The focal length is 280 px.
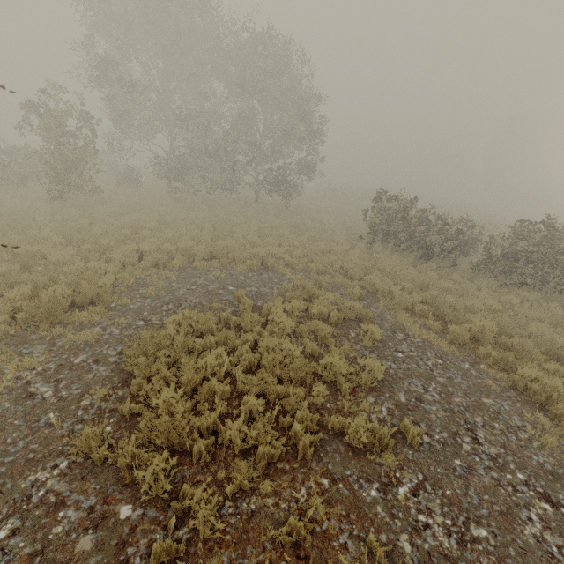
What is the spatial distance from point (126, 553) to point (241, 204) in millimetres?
23231

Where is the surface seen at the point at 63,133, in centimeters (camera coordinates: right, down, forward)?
(-1210, -821, 1559)

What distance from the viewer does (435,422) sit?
571cm

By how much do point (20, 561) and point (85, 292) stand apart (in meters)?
5.94

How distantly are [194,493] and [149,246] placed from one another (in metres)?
9.77

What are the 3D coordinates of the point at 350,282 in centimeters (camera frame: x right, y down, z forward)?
(275, 2, 1135)

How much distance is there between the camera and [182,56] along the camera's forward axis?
20203 millimetres

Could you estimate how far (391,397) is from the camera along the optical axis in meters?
6.21

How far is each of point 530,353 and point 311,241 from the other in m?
10.6

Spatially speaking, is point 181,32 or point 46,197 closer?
point 46,197

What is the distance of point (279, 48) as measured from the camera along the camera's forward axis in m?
19.8

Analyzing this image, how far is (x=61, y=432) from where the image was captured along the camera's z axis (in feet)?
15.0

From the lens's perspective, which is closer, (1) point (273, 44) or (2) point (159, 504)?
(2) point (159, 504)

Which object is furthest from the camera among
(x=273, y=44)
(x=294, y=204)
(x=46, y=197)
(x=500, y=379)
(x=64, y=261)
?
(x=294, y=204)

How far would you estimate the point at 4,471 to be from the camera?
3947 millimetres

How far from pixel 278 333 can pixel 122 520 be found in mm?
4590

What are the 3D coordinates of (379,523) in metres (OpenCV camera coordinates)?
(1.36, 3.38, 3.94)

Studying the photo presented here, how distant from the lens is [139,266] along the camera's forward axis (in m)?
10.4

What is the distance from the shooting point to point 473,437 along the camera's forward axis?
18.0 ft

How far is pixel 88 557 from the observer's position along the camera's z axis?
326 cm

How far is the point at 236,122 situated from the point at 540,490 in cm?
2670

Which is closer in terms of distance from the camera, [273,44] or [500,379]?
[500,379]

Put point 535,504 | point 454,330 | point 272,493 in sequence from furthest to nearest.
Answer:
point 454,330, point 535,504, point 272,493
